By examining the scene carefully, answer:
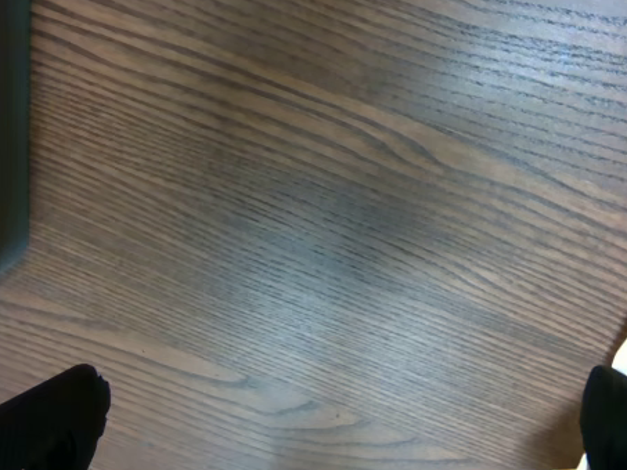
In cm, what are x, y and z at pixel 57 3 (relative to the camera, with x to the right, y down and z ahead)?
(-10.7, -9.7, 19.2)

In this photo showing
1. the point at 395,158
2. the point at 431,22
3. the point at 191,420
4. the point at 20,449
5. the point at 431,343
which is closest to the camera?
the point at 20,449

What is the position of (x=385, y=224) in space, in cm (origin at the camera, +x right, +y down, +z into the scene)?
(3.2, -0.5, 20.0)

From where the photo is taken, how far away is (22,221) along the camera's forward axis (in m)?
0.230

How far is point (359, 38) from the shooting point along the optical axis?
0.574 ft

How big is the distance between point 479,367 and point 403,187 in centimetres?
9.9

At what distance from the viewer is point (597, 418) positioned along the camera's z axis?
0.080 meters

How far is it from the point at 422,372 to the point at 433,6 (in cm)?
16.6

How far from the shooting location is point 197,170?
20.8 cm

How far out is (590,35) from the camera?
159mm

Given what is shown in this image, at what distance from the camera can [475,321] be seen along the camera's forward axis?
0.684 ft

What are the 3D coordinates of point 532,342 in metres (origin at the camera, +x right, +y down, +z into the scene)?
(0.103, 0.051, 0.206)

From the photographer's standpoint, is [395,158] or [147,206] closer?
[395,158]

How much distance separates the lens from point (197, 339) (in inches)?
9.54

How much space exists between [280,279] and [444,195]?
0.287 feet

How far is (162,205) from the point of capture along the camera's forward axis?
217 millimetres

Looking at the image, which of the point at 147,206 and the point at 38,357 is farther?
the point at 38,357

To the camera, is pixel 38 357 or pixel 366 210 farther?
pixel 38 357

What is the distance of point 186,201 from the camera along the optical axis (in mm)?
214

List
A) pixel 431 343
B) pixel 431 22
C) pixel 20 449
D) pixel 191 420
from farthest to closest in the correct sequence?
pixel 191 420 > pixel 431 343 > pixel 431 22 > pixel 20 449

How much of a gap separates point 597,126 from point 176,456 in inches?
11.22

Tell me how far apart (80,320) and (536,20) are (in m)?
0.262

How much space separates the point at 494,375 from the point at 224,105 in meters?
0.179
